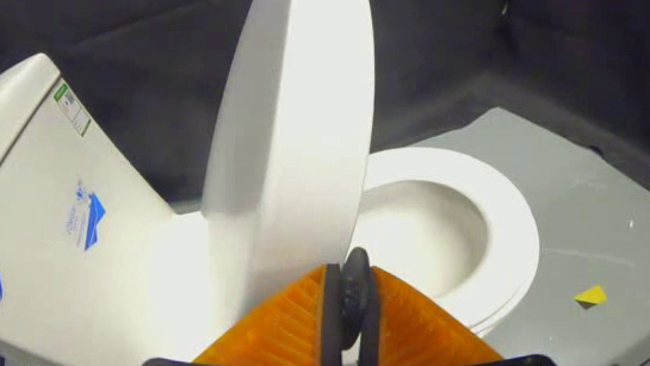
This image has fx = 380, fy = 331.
viewer distance to the small yellow marker at (590, 295) = 69.3 cm
the surface at (571, 341) depth value = 62.7 cm
camera-to-grey floor at (626, 216) distance = 80.4 cm
the surface at (519, 28) distance from viewpoint = 101.2 cm
